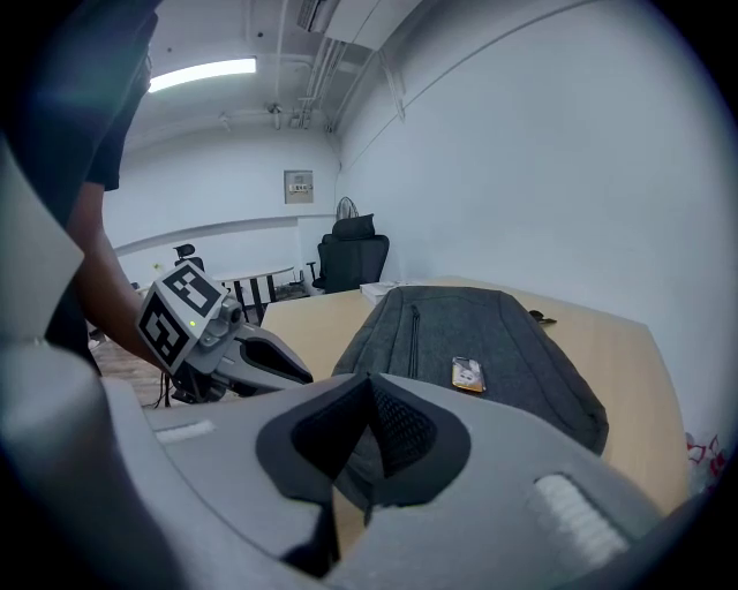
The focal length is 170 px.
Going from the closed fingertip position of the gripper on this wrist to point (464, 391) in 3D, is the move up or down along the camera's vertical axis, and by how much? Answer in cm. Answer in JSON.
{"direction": "down", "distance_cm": 7.1}

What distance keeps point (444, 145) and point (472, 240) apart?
2.048 feet

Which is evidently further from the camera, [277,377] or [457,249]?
[457,249]

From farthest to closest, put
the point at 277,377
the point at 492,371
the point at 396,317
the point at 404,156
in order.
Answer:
the point at 404,156, the point at 396,317, the point at 492,371, the point at 277,377

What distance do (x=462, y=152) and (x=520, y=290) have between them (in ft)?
2.61

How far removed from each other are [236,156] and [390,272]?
2790mm

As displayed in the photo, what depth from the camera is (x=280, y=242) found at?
2485mm

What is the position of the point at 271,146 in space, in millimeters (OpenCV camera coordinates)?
(-1467, -2117, 1989)

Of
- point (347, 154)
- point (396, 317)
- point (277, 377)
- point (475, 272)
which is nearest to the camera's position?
point (277, 377)

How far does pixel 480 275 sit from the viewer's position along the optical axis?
0.85 metres

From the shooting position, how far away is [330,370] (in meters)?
0.28

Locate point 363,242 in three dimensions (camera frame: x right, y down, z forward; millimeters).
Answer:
(-34, -293, 1115)

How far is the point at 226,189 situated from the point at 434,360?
10.250ft

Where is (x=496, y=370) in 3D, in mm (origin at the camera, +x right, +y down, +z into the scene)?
(176, 115, 195)

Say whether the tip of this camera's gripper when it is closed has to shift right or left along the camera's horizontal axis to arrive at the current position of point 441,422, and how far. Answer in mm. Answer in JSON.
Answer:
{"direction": "right", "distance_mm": 34}

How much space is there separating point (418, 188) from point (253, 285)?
5.730 feet

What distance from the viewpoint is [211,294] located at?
5.70 inches

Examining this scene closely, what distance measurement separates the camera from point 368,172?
5.639 feet

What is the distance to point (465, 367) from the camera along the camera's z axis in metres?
0.21

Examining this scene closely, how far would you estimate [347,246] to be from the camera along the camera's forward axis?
1183mm

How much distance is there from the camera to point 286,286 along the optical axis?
2.56 metres

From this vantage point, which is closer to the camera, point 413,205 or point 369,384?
point 369,384

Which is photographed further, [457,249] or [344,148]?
[344,148]

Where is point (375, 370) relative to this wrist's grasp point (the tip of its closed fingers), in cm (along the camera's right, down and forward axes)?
(1.5, 5.3, 10.2)

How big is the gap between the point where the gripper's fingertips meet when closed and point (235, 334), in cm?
15.8

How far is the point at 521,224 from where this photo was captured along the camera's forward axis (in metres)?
0.59

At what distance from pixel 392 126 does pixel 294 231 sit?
1.99 m
